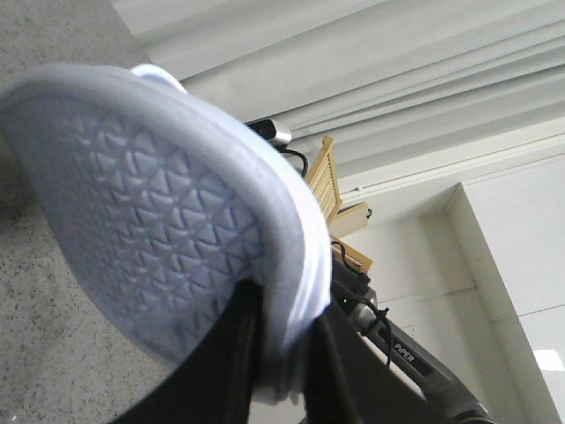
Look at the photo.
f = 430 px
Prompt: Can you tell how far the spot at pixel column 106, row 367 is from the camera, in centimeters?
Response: 37.6

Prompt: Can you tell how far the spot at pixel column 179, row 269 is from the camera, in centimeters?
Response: 11.9

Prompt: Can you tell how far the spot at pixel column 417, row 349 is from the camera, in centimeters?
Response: 45.1

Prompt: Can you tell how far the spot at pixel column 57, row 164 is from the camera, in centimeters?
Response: 13.0

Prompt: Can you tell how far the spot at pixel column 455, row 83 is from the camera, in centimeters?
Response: 99.5

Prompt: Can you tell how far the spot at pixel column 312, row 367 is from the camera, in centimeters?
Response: 9.5

